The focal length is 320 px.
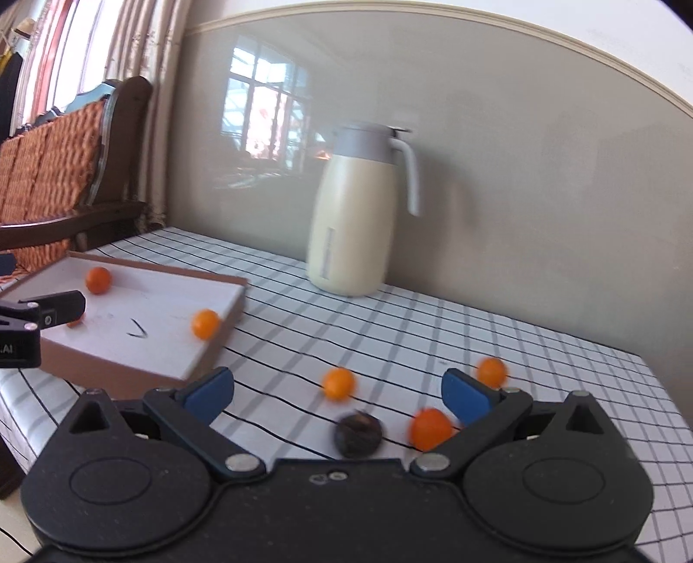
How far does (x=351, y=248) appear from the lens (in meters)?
0.49

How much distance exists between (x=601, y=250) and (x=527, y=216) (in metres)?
0.17

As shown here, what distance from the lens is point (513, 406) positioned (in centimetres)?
7.7

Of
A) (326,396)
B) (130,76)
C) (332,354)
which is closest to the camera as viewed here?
(326,396)

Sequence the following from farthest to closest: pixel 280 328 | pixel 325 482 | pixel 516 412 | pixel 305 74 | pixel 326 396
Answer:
pixel 305 74
pixel 280 328
pixel 326 396
pixel 516 412
pixel 325 482

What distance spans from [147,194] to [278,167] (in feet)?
1.30

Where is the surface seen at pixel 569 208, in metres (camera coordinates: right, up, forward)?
(0.422, 0.158, 0.468)

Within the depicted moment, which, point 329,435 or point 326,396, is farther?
point 326,396

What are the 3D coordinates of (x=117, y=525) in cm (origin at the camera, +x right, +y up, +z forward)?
(-3.5, -3.7, 3.3)

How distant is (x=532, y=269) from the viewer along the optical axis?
20.82 inches

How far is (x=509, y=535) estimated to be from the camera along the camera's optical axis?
35mm

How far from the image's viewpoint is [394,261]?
2.037 feet

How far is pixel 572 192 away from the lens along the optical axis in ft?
1.49

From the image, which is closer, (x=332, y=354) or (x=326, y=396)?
(x=326, y=396)

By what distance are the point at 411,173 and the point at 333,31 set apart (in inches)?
15.15

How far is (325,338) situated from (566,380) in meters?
0.35

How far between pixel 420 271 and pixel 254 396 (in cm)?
42.1

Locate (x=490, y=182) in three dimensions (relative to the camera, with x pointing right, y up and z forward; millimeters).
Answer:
(273, 201, 511)

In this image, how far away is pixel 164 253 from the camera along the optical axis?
579 mm

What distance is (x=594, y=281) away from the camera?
0.48 meters

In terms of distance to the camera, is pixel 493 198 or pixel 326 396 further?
pixel 493 198

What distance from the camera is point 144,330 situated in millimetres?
339

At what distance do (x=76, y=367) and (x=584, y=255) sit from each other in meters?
0.77
